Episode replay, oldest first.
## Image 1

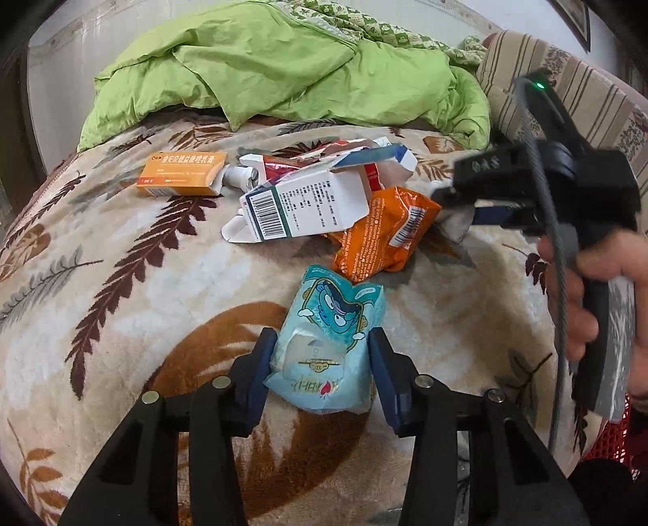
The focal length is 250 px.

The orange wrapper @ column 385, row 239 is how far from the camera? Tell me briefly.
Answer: Roughly 157 mm from the viewpoint.
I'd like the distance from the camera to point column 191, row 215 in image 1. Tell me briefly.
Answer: About 204 mm from the camera.
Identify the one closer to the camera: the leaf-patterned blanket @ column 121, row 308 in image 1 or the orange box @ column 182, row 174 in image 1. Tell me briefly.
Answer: the leaf-patterned blanket
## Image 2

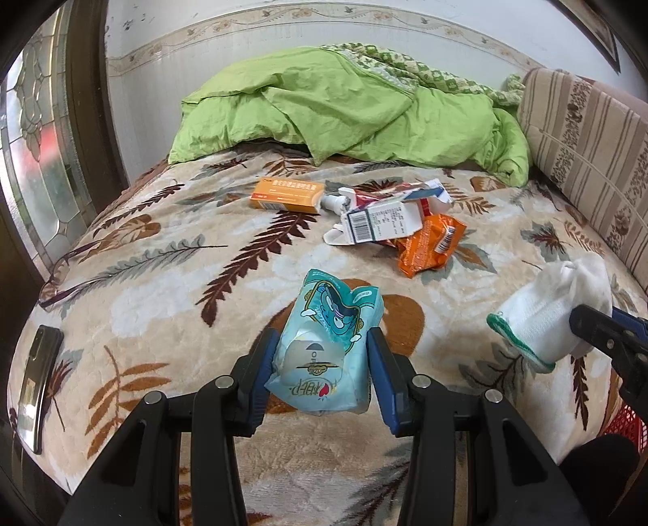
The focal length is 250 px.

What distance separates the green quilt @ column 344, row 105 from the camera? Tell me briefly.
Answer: Roughly 491 mm.
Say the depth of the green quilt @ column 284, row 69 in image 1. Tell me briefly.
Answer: About 348 mm from the camera.
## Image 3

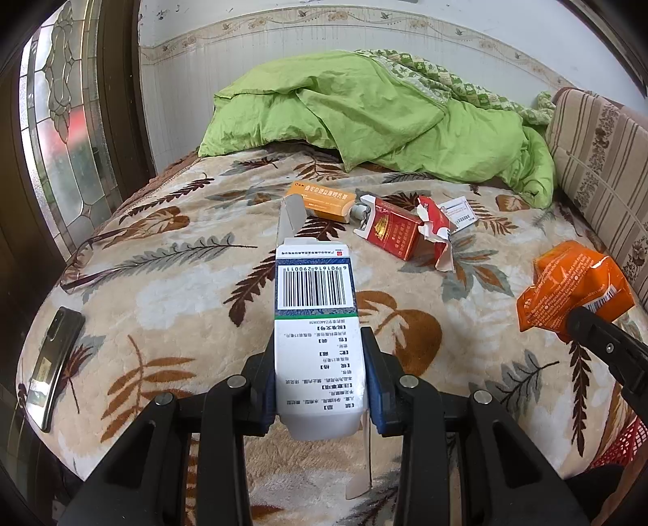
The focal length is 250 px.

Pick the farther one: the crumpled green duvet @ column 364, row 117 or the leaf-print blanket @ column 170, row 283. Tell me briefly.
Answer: That's the crumpled green duvet.
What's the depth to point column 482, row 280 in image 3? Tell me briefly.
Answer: That's 270 mm.
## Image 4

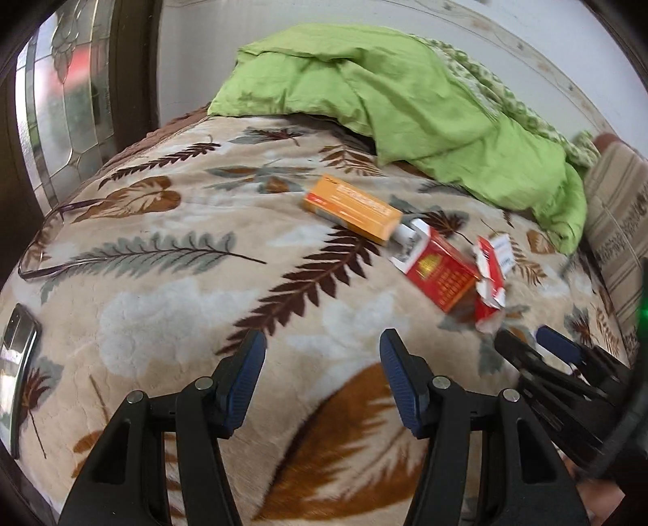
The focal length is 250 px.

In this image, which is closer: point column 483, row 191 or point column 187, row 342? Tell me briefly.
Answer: The closer one is point column 187, row 342.
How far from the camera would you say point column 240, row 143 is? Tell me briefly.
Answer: 406 mm, roughly.
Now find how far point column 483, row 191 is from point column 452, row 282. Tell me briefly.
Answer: About 398 mm apart.
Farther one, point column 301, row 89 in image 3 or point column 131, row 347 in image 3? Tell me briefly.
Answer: Point column 301, row 89 in image 3 is the farther one.
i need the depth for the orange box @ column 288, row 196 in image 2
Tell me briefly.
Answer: It's roughly 330 mm from the lens.
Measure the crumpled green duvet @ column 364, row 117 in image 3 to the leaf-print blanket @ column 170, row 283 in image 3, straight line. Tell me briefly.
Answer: Best guess: 512 mm.
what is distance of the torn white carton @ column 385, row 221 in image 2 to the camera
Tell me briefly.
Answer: About 234 mm.
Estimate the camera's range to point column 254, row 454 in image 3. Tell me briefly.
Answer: 127 mm or so.
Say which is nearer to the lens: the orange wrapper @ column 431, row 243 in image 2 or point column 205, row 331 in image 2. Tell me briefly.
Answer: Point column 205, row 331 in image 2.
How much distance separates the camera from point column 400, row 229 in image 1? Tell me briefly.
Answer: Roughly 158 mm from the viewpoint.
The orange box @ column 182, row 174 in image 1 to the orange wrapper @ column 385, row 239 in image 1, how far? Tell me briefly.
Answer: approx 194 mm
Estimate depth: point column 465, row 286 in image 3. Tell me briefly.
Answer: Roughly 261 mm from the viewpoint.
